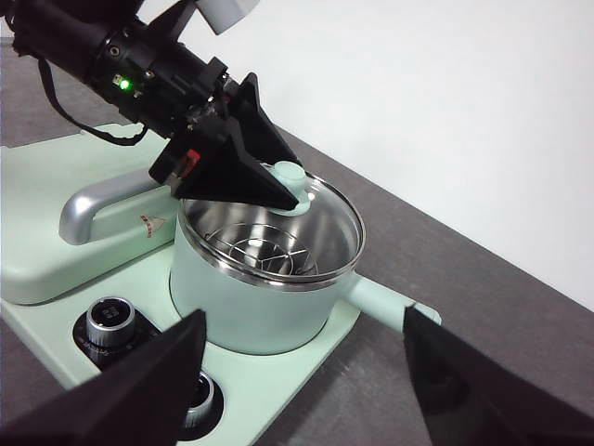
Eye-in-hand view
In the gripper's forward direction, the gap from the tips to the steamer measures 6.3 inches.
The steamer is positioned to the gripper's left.
